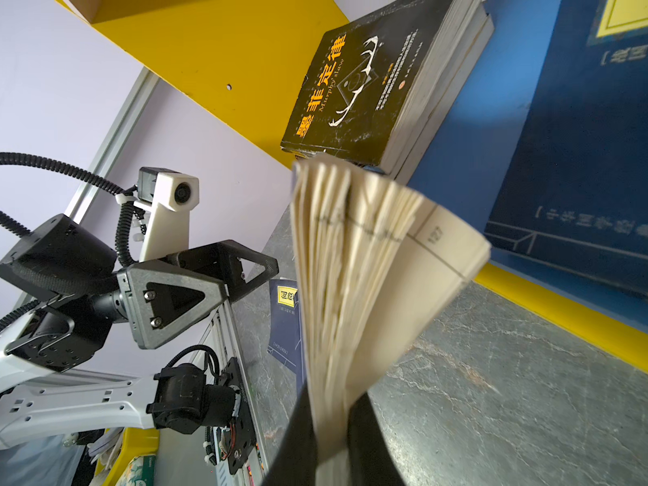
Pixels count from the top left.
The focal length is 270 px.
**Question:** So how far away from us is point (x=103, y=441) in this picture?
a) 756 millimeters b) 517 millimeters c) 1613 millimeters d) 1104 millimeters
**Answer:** a

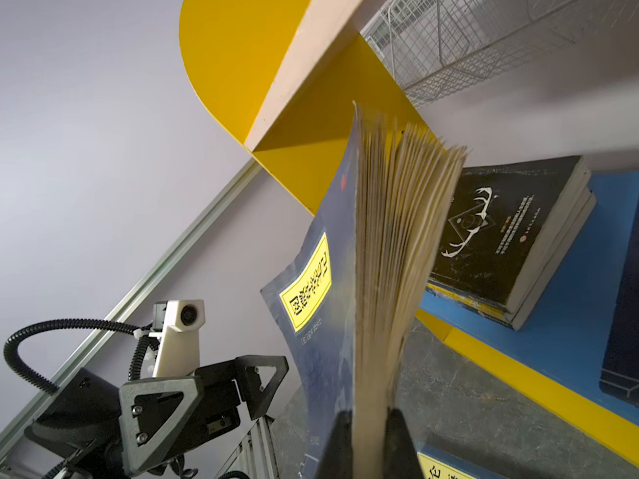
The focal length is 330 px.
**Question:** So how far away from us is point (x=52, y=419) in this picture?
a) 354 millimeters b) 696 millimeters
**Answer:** a

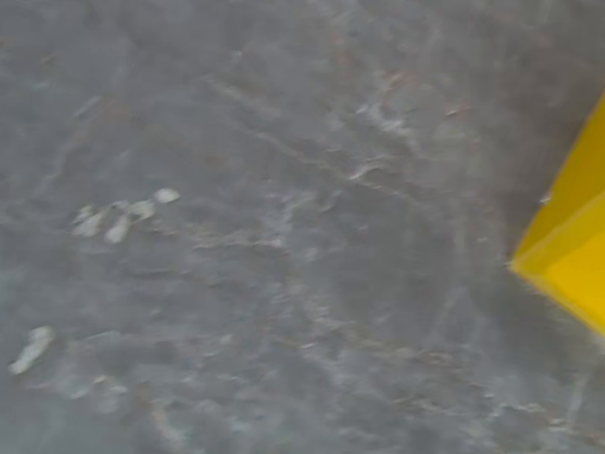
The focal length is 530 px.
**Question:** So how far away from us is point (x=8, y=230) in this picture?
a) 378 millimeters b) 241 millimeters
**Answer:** b

